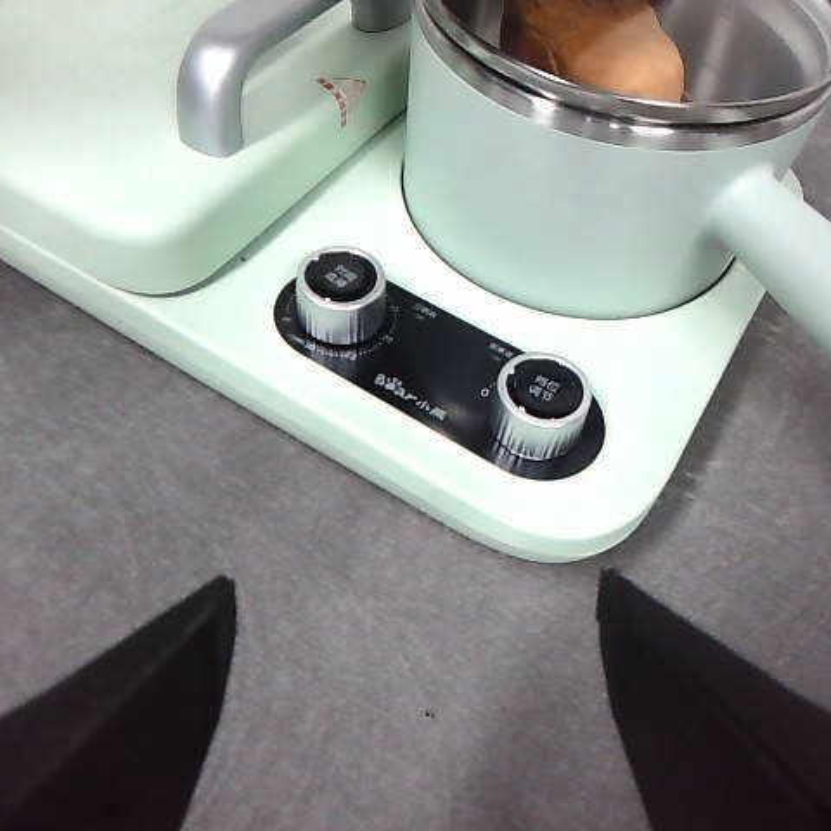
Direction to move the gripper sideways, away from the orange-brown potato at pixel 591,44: left.
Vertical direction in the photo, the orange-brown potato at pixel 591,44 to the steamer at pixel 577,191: down.
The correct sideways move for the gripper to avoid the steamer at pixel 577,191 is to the left.
